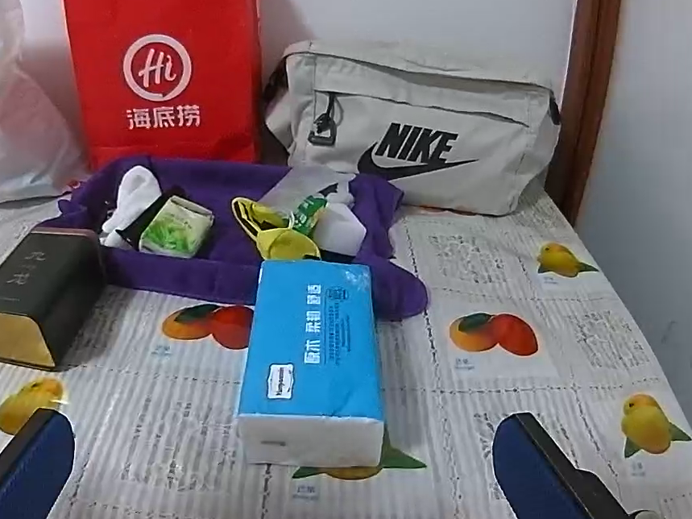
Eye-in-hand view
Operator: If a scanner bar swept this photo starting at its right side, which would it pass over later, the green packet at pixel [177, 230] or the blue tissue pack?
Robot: The green packet.
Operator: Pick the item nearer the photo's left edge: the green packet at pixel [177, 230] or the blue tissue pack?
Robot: The green packet.
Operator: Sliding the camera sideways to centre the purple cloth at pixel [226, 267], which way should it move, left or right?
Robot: Left.
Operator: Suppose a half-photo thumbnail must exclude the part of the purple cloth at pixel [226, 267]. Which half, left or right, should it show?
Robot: Right.
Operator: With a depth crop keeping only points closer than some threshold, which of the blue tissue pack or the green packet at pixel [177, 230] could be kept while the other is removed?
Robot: The blue tissue pack.
